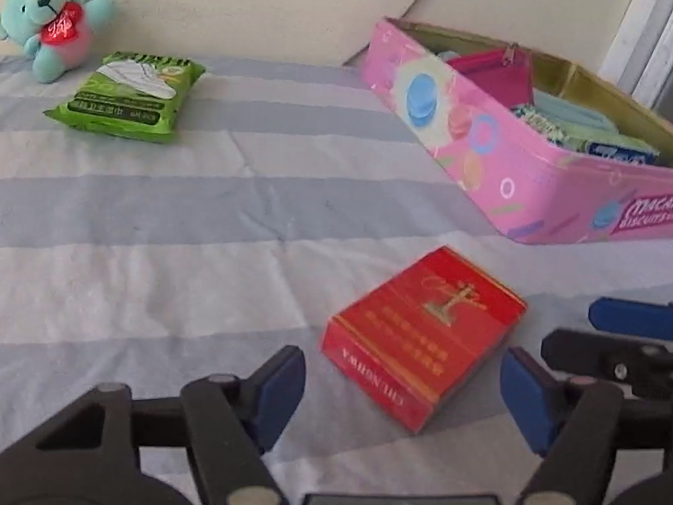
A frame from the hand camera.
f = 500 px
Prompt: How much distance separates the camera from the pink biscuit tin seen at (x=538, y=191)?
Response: 298 millimeters

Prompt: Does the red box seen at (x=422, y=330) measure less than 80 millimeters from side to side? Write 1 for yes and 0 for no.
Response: 1

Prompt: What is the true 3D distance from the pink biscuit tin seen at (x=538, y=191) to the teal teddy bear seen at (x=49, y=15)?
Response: 393 millimeters

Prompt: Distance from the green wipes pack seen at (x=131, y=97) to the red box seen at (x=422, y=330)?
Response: 240 millimeters

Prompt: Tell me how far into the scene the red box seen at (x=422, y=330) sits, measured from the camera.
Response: 198 millimeters

